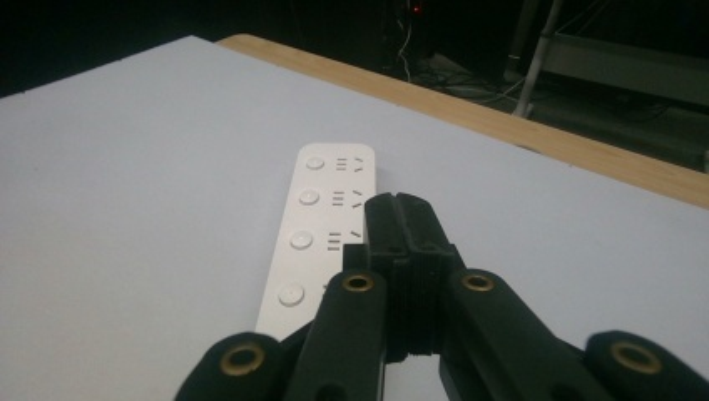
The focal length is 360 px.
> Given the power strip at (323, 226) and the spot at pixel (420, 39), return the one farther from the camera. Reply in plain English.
That's the spot at pixel (420, 39).
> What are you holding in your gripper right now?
Nothing, the jaws look closed and empty.
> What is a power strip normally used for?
It lets several electrical devices be plugged in and powered from a single wall outlet.
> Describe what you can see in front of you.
A white power strip with round buttons and rows of sockets lies on a pale tabletop, partly hidden by my black gripper. Beyond the table's wooden edge the background is dark, with some cables and a pale pole visible.
